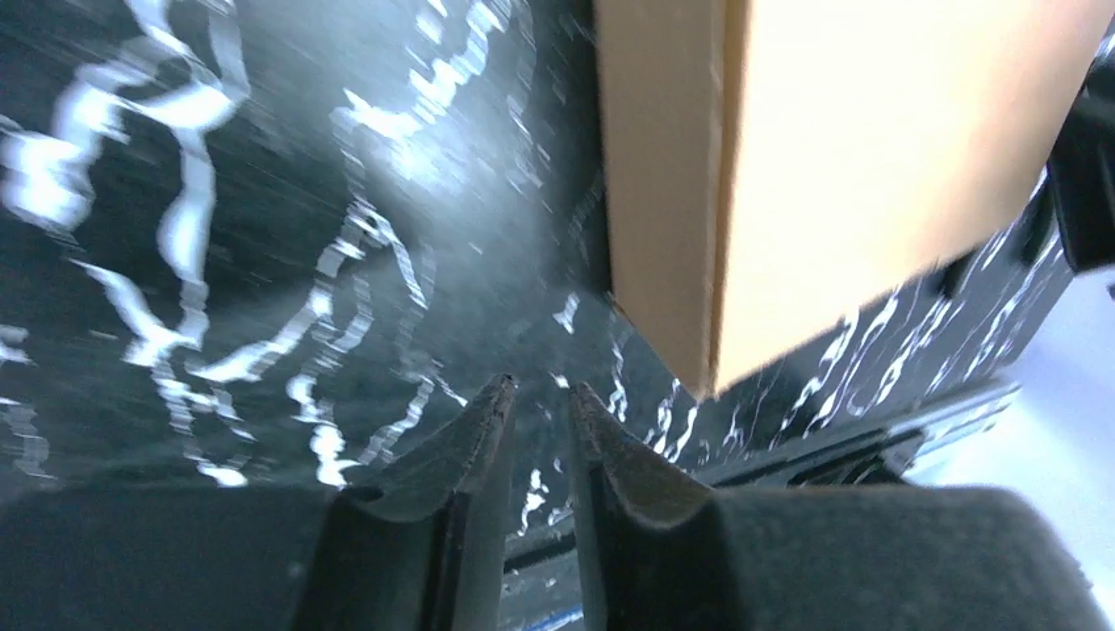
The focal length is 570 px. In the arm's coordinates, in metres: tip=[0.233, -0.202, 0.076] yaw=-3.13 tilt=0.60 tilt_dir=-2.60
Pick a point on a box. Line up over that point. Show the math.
Box: pixel (830, 130)
Spot straight below the gripper: (448, 286)
Offset right in the image ≈ 0.089 m
Offset up in the image ≈ 0.056 m
Image right, in the arm's axes = (cos(yaw), sin(yaw)) = (cos(-3.13), sin(-3.13)) = (-1.000, -0.012)
Image up, in the arm's axes = (-sin(yaw), cos(yaw)) = (0.012, -1.000)
Move = offset right × image right + offset up × image up = 0.089 × (-1.000, -0.012) + 0.056 × (0.012, -1.000) = (-0.088, -0.057) m
New position = tip + move = (0.233, -0.202) + (-0.088, -0.057) = (0.145, -0.259) m
Length of the move = √((-0.088)² + (-0.057)²) = 0.105 m
Already lined up (within 0.02 m)? 0.105 ≥ 0.02, so no
